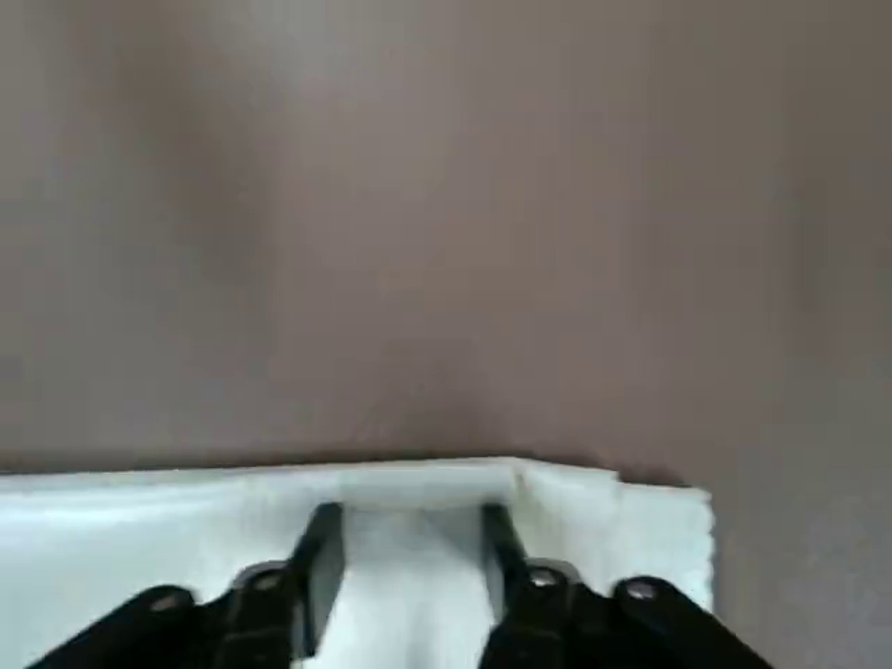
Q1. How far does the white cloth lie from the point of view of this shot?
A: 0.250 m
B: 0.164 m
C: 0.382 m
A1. B

